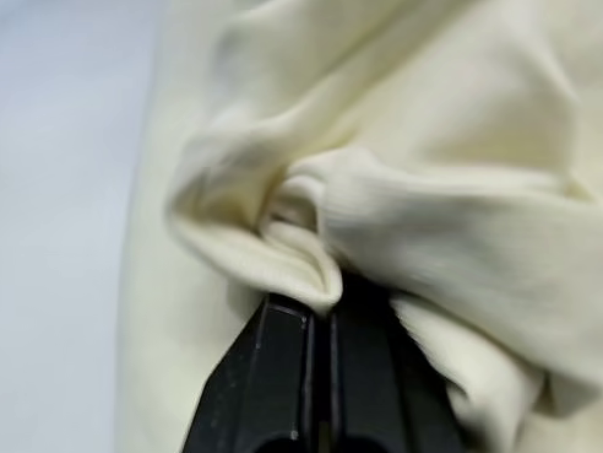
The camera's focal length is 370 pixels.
Question: Identify whichever of the spot at (472, 294) and the spot at (204, 300) lies farther from the camera. Reply in plain English.
Answer: For the spot at (472, 294) versus the spot at (204, 300), the deeper object is the spot at (204, 300).

Question: If you measured straight from the spot at (571, 25) to the spot at (223, 368) with a ruler, what would you get? Reply in plain English.
Answer: The spot at (571, 25) and the spot at (223, 368) are 0.10 m apart.

Question: Report the depth value at the spot at (223, 368). Reply in plain English.
Answer: The camera sees the spot at (223, 368) at a depth of 0.06 m.

